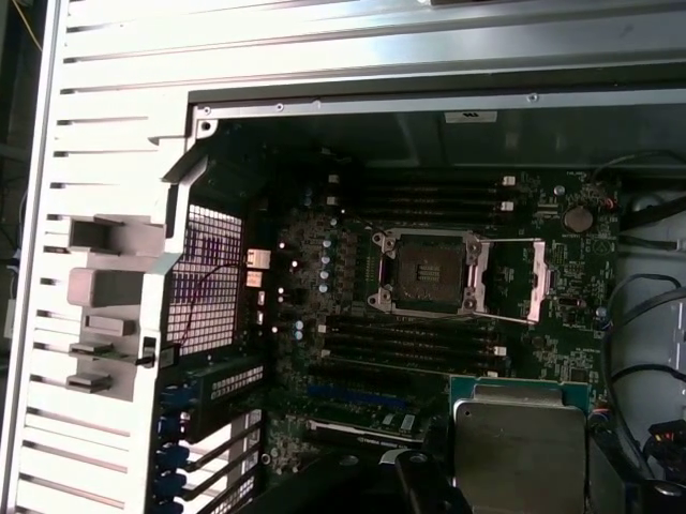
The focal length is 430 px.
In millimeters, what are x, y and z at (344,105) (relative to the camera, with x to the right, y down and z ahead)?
(1, -92, 248)

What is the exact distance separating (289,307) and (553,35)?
12.61 inches

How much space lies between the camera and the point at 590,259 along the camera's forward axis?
1.091 feet

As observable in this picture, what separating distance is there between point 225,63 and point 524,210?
0.943 feet

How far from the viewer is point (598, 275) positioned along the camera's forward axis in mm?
332

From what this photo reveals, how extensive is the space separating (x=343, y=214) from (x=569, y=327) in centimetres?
20.4

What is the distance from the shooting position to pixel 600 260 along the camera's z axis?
33.1 centimetres

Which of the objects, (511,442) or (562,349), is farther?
(562,349)

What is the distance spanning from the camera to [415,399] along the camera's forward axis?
0.35 meters

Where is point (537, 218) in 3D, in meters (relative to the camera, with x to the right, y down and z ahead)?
(0.156, -0.035, 0.337)

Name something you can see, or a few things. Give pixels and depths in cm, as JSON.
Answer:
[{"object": "cpu", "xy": [520, 439], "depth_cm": 12.8}]

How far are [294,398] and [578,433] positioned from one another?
0.27 meters

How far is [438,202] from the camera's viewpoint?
13.80 inches

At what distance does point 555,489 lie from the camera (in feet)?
0.40

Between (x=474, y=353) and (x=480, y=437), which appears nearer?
(x=480, y=437)

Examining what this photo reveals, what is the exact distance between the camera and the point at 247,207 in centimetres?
34.7

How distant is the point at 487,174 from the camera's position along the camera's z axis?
34.6cm
